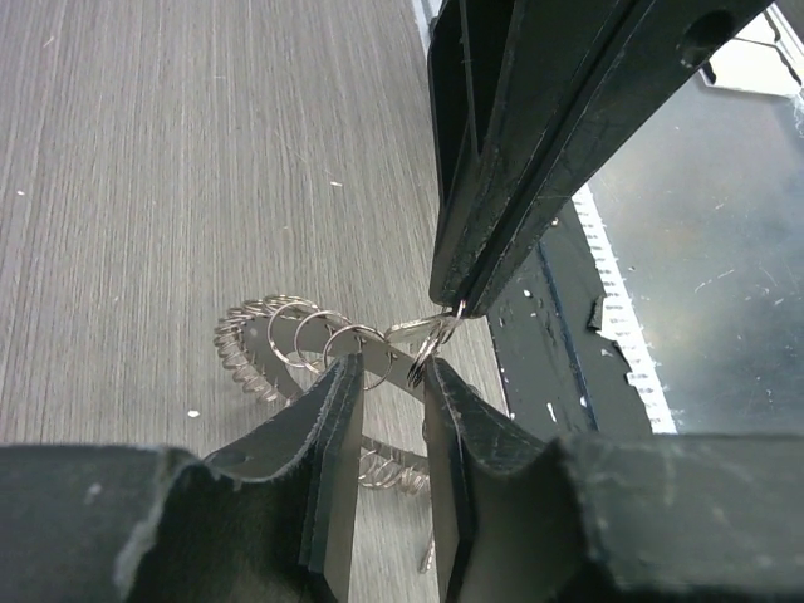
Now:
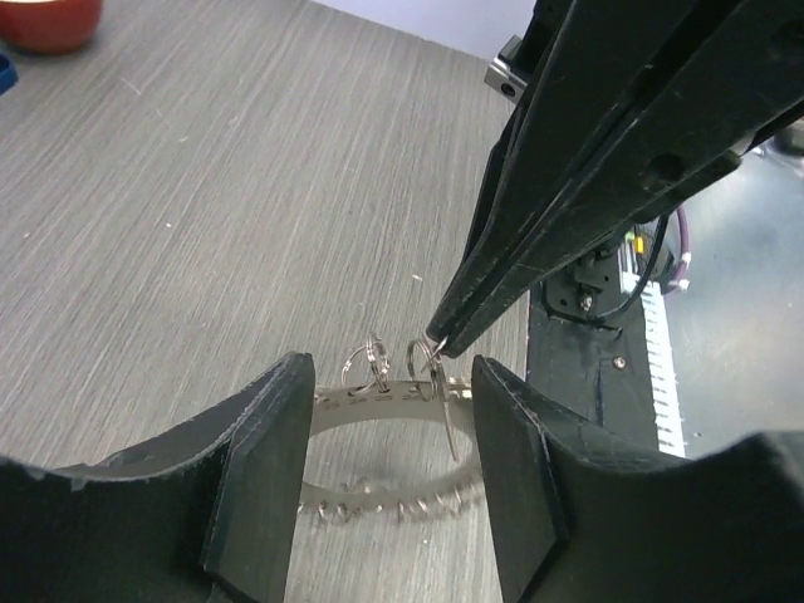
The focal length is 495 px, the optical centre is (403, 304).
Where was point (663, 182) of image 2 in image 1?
moved
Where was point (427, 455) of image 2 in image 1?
hidden
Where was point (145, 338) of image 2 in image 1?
[50, 334]
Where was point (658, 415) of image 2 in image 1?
[597, 260]
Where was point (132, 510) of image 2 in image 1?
on the gripper
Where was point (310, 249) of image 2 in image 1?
[208, 180]
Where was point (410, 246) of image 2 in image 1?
[317, 152]
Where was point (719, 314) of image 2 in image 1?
[623, 151]
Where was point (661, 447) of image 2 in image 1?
[606, 289]
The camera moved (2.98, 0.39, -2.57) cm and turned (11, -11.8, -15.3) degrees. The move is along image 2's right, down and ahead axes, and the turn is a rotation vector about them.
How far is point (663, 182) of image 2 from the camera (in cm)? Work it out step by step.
Same point in image 1: it moved, so can't triangulate
Depth by eye ≈ 11.3 cm
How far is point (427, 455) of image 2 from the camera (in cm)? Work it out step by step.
Same point in image 1: hidden, so can't triangulate
Depth by eye ≈ 32.0 cm
